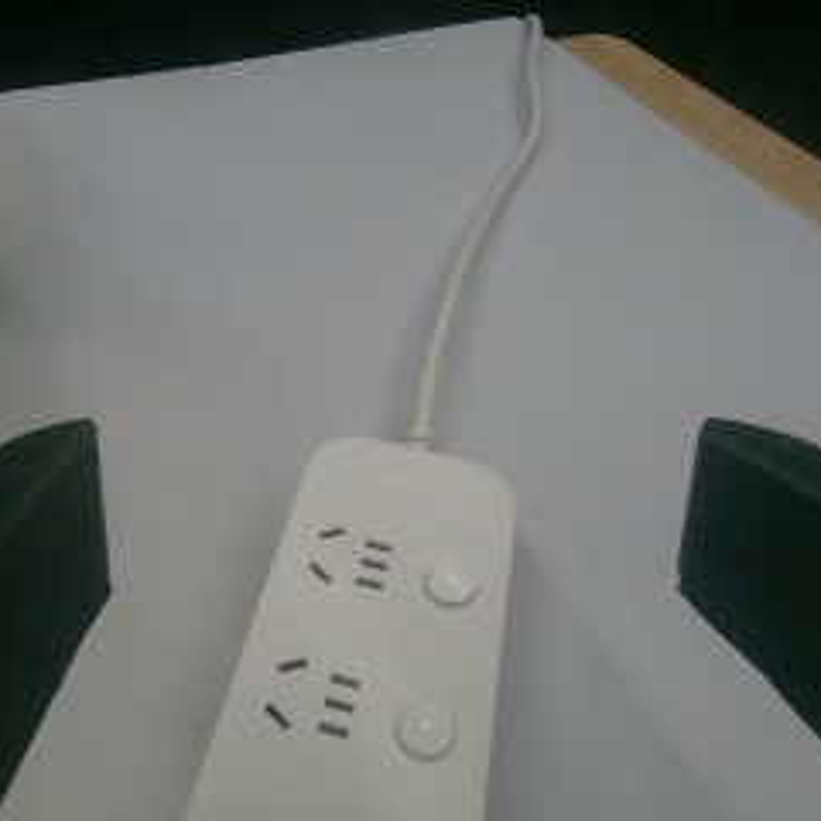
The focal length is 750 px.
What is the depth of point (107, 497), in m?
0.265
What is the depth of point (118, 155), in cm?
41.3
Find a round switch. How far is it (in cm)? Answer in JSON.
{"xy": [425, 720], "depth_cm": 18.7}
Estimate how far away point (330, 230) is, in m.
0.378
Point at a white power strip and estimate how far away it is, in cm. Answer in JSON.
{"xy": [354, 726], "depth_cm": 18.6}
